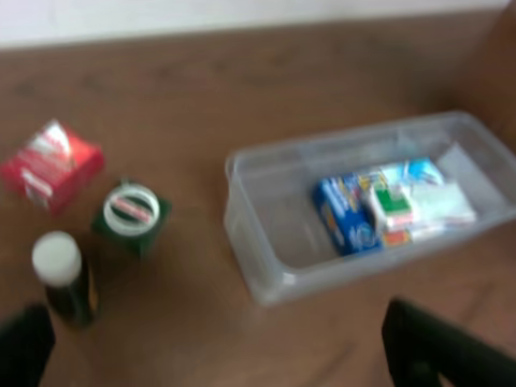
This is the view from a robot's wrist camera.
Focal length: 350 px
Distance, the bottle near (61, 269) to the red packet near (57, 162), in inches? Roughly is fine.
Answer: roughly 7 in
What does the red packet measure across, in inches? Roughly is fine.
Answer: I'd say 3 in.
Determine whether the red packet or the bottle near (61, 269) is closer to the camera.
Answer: The bottle, it seems.
